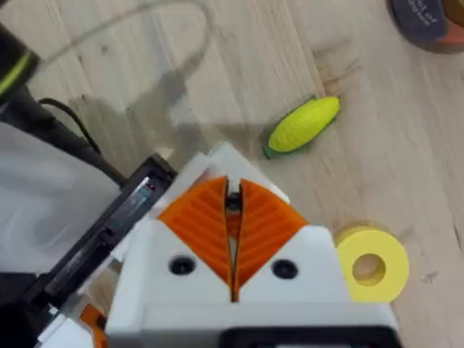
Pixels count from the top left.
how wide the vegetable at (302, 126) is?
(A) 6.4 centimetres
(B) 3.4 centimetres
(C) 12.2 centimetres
B

